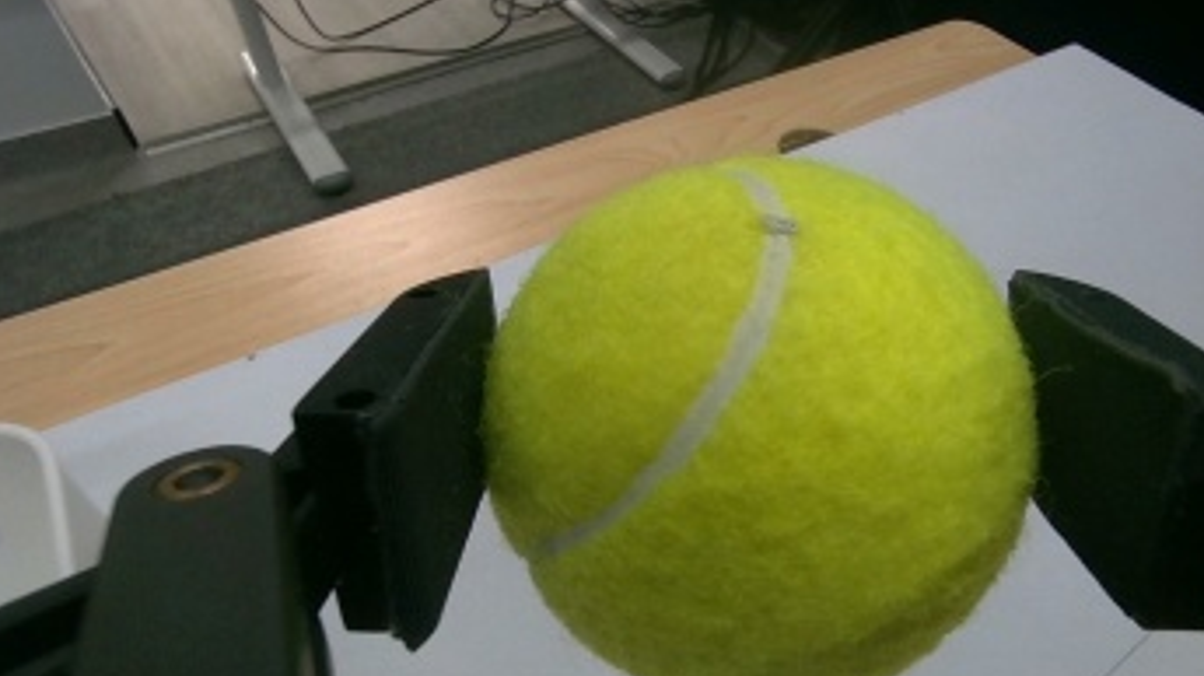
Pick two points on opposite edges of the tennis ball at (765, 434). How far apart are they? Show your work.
Actual size: about 5.7 cm
Endpoints: (488, 434), (1034, 434)
Apparent size = 1034 - 488 = 546 px
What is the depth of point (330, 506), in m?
0.074
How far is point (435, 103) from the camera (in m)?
1.681
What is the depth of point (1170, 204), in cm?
45.6
